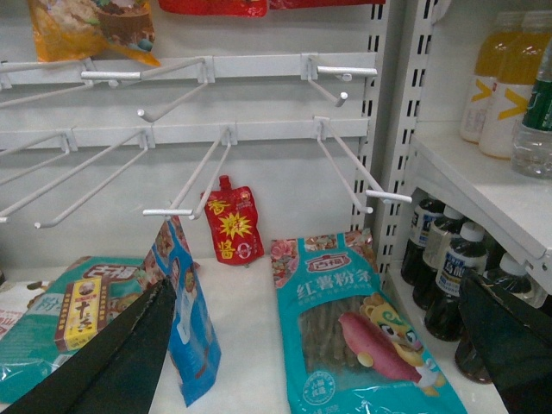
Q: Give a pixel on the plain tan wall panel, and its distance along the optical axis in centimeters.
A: Not found.
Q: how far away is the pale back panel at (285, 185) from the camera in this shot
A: Approx. 63.1 centimetres.
